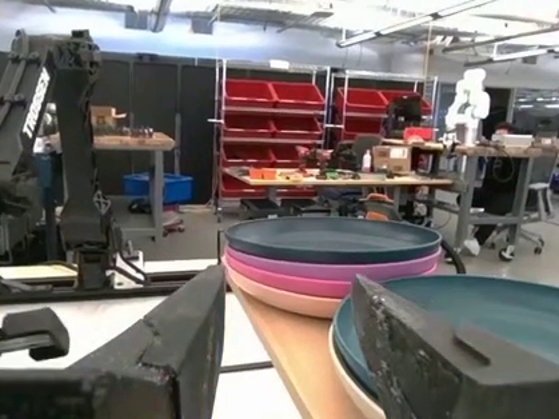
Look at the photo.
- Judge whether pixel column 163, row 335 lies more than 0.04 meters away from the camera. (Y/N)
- Y
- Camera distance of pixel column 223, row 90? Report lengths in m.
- Pixel column 223, row 90 sits about 3.616 meters away.
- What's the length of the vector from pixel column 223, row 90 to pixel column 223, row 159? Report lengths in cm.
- roughly 58.7 centimeters
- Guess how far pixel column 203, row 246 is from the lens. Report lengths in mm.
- Roughly 3212 millimeters from the viewpoint.
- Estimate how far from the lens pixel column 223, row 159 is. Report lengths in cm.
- Pixel column 223, row 159 sits about 361.6 centimeters away.
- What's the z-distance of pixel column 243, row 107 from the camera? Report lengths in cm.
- Pixel column 243, row 107 sits about 367.7 centimeters away.
